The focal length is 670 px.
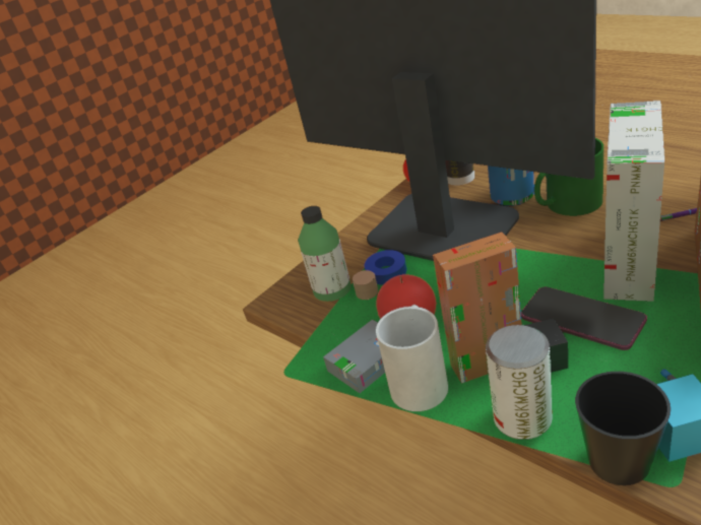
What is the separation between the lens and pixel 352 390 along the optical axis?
0.879m

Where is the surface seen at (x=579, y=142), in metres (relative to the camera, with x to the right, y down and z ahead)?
(0.303, -0.159, 0.891)

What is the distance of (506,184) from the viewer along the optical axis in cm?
112.2

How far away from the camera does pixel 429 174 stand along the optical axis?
3.409ft

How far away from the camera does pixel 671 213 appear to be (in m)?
1.033

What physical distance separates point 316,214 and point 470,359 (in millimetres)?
308

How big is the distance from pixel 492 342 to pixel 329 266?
343 mm

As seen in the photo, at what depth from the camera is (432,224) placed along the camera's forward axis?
110.0 cm

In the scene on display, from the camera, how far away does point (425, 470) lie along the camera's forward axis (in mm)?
1654

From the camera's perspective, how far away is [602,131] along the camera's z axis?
129.5cm

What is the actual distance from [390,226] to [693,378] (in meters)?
0.561

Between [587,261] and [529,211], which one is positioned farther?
[529,211]

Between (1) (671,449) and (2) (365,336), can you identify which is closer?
(1) (671,449)

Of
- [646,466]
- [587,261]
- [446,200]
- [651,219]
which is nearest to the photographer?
[646,466]

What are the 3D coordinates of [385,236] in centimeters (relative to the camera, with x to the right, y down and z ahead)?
(5.9, -4.5, 113.7)

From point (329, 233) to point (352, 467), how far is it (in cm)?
91.5

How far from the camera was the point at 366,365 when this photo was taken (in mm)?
871
